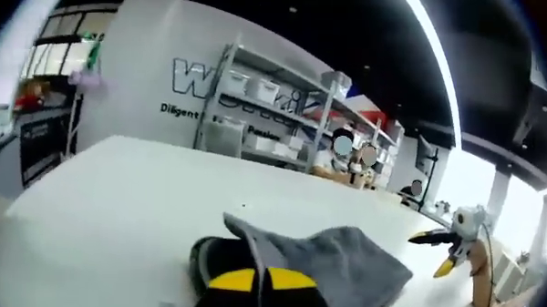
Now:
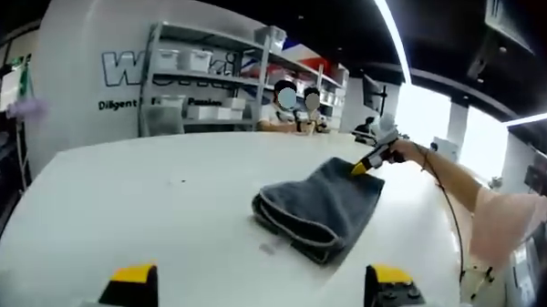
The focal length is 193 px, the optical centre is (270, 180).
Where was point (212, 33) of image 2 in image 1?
[283, 67]
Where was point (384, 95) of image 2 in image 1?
[435, 159]
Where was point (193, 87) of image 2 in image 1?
[256, 116]
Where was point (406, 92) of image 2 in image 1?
[455, 157]
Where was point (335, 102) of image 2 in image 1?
[386, 160]
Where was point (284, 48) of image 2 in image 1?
[348, 97]
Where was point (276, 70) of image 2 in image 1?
[337, 117]
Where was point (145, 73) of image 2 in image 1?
[213, 90]
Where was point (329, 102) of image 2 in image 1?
[381, 159]
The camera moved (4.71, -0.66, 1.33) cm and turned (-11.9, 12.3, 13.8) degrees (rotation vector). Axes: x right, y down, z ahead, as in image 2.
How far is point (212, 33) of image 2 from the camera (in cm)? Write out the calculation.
Same point in image 1: (283, 67)
Lens distortion: too large to triangulate
Depth ≈ 167.7 cm
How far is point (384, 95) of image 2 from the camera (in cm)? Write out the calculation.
Same point in image 1: (435, 159)
Lens distortion: too large to triangulate
Depth ≈ 176.2 cm
